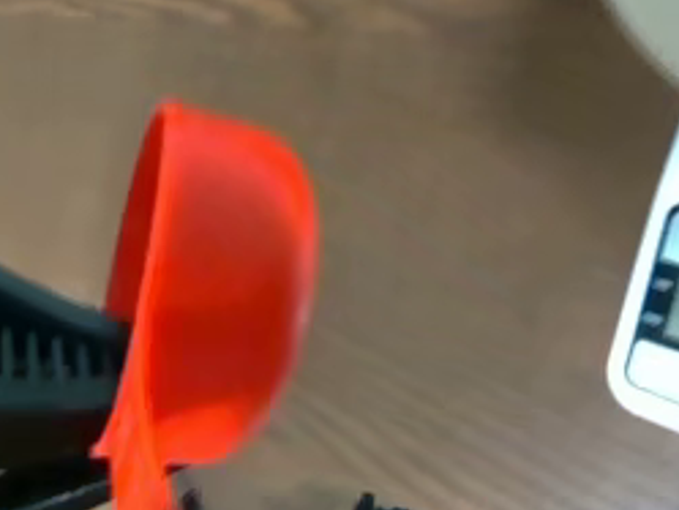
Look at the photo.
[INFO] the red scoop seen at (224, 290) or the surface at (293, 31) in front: The red scoop seen at (224, 290)
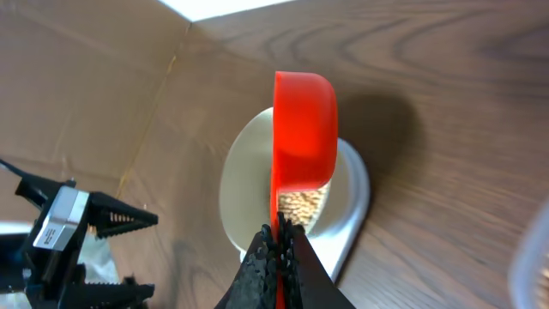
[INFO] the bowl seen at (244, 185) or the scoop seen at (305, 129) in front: The scoop
